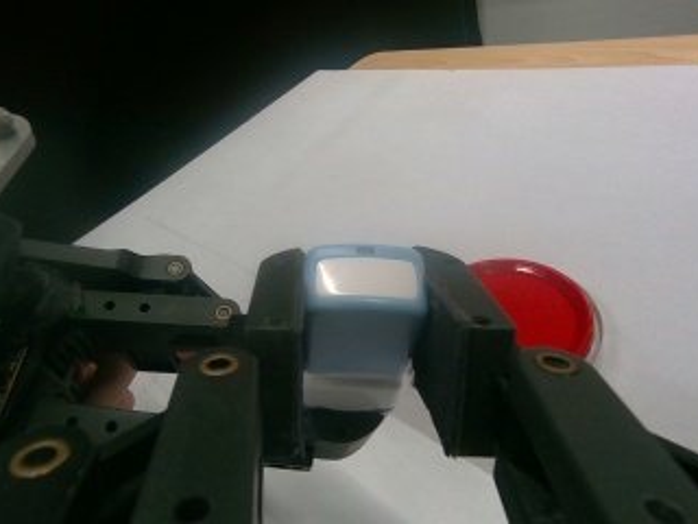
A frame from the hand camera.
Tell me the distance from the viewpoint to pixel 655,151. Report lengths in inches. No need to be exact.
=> I'd estimate 11 inches.
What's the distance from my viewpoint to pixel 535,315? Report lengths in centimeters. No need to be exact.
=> The camera is 21 centimeters from pixel 535,315.
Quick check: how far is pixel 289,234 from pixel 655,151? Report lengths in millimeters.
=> Around 235 millimeters, point to point.
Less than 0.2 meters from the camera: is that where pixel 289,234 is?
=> No
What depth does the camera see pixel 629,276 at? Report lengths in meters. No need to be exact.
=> 0.23 meters, roughly.
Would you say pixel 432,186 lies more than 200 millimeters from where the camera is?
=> Yes
